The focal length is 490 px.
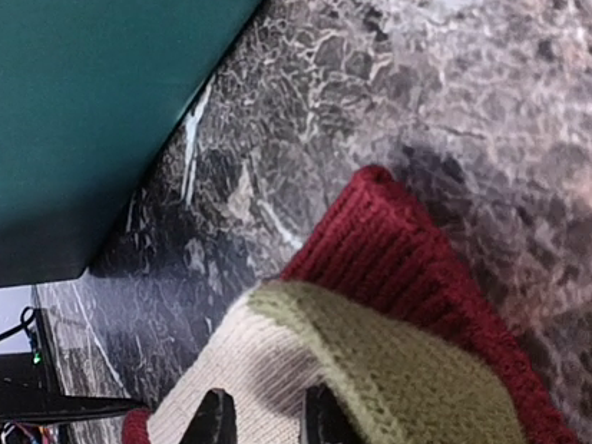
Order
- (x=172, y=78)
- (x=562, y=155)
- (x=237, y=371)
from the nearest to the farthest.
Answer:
(x=562, y=155), (x=237, y=371), (x=172, y=78)

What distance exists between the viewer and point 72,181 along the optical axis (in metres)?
0.164

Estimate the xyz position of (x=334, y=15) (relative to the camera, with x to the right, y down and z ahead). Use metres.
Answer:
(0.008, -0.043, 0.096)

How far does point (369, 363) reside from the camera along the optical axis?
0.225ft

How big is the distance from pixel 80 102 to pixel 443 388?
0.112m

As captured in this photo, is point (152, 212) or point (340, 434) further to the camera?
point (152, 212)

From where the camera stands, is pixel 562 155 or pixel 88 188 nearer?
pixel 562 155

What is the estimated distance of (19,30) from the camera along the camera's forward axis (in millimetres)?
87

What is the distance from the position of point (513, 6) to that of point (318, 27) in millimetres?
47

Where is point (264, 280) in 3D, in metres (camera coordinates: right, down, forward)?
(-0.008, 0.014, 0.121)

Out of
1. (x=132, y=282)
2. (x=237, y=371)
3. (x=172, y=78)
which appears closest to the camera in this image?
(x=237, y=371)

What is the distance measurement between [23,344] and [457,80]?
62.6 centimetres

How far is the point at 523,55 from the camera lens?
63 millimetres

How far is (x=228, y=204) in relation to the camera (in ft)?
0.448

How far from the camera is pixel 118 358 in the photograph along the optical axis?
24.8 cm

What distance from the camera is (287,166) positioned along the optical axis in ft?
0.367

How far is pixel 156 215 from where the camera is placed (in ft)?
0.609

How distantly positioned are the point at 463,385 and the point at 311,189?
5.5 centimetres

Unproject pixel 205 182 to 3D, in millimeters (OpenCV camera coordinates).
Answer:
(-28, -12, 148)

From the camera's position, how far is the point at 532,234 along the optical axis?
0.210 ft

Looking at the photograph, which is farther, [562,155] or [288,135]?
[288,135]

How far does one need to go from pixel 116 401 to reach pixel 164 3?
18.0 centimetres

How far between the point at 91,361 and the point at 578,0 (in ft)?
1.113
